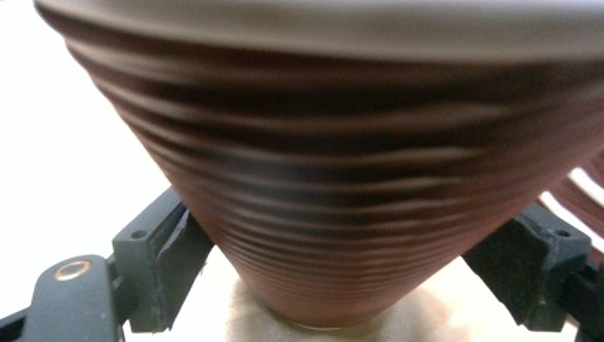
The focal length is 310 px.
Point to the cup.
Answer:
[342, 177]

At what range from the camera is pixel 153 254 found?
63 mm

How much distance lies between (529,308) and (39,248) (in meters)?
0.149

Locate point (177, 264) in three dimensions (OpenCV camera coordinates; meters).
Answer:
(-0.029, 0.022, 0.072)

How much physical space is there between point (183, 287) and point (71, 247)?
2.38 inches

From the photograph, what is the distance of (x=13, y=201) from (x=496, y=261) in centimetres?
19.1

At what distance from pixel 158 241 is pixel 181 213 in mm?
11

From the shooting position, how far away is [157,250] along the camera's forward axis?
0.213 feet

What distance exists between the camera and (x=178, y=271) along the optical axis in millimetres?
73

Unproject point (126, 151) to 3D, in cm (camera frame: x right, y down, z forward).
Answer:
(-9.3, -1.0, 16.2)

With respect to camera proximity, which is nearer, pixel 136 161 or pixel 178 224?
pixel 178 224

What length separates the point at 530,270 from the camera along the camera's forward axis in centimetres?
6.9

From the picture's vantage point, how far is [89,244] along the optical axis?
109mm

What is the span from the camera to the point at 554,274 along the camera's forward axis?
0.065m

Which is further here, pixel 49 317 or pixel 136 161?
pixel 136 161

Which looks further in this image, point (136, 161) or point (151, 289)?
point (136, 161)

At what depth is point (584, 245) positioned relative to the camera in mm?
64

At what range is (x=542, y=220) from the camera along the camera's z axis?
0.071 m
